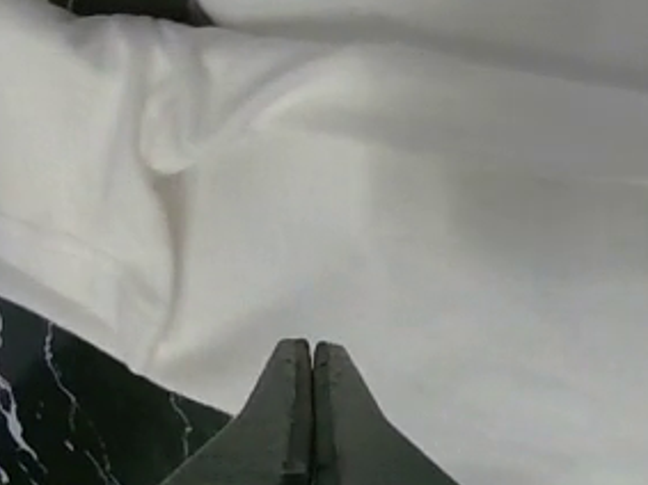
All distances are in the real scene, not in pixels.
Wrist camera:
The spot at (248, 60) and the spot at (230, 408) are 98 millimeters apart.
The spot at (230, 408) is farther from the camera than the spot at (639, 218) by 79 millimeters.
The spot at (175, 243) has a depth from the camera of 209 millimeters.
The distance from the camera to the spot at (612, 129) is 142 millimeters.
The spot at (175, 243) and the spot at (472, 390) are 76 millimeters apart.
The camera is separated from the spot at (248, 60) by 167 millimeters.
